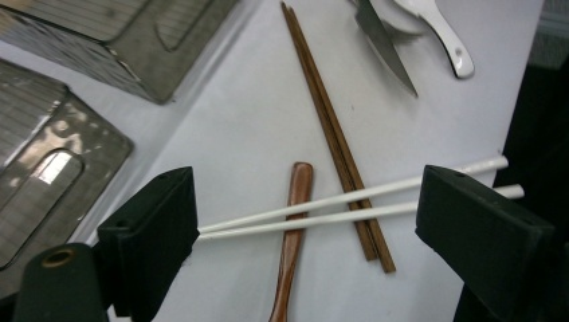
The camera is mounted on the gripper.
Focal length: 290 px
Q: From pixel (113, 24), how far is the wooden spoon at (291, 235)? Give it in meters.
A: 0.29
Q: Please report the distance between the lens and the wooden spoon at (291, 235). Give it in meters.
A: 0.20
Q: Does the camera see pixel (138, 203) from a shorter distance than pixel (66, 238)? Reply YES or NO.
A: YES
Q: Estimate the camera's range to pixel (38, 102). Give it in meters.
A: 0.18
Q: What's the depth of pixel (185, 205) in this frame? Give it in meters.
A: 0.09
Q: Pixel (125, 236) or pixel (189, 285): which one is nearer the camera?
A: pixel (125, 236)
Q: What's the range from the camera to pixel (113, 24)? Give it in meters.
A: 0.30
